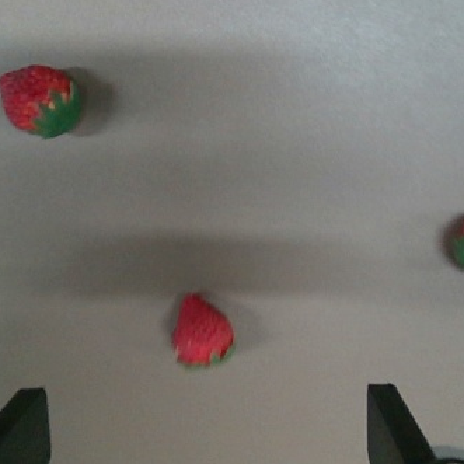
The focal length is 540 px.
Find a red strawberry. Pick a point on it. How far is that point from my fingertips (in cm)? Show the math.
Where the fingertips would meet: pixel (208, 395), depth ~ 16.4 cm
Red strawberry: pixel (202, 335), depth ~ 26.0 cm
Forward = object depth - fingertip depth = 26.0 - 16.4 = 9.6 cm
Right of the fingertips ~ -0.9 cm
Down from the fingertips ~ 0.6 cm
Straight-line distance = sqrt(forward**2 + right**2 + down**2) = sqrt(9.6**2 + (-0.9)**2 + 0.6**2) = 9.7 cm
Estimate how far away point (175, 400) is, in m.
0.295
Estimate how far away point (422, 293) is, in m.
0.276
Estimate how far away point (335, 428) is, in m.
0.297
